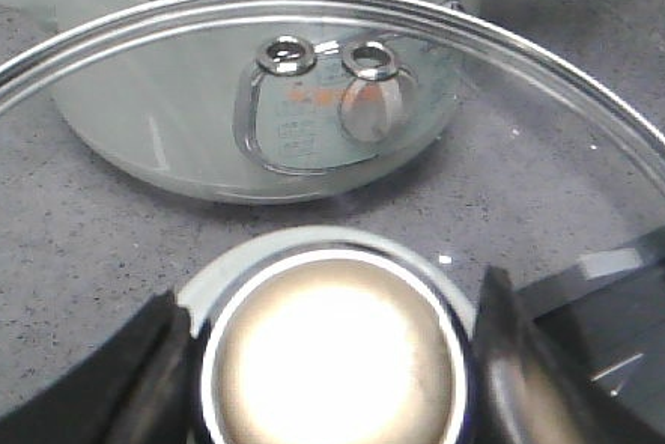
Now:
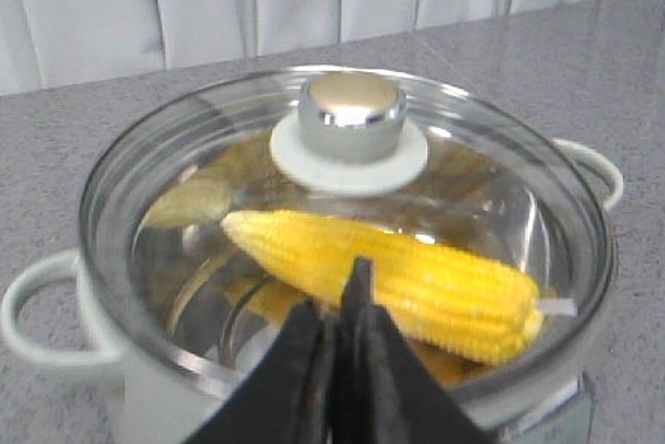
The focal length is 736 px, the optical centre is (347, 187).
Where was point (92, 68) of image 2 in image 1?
out of view
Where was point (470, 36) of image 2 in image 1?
out of view
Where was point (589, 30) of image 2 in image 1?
out of view
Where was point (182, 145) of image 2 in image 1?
out of view
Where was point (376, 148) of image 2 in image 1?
out of view
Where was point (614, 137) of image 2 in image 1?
out of view
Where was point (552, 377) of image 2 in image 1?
out of view
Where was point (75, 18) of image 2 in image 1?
out of view
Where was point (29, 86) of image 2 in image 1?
out of view
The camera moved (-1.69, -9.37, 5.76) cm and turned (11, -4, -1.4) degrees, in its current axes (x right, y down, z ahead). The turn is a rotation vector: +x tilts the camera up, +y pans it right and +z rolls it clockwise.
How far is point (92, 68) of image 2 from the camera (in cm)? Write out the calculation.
Match in image 1: out of view, so can't triangulate
Depth by eye ≈ 71.6 cm
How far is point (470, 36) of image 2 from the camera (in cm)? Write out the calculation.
Match in image 1: out of view, so can't triangulate
Depth by eye ≈ 83.9 cm
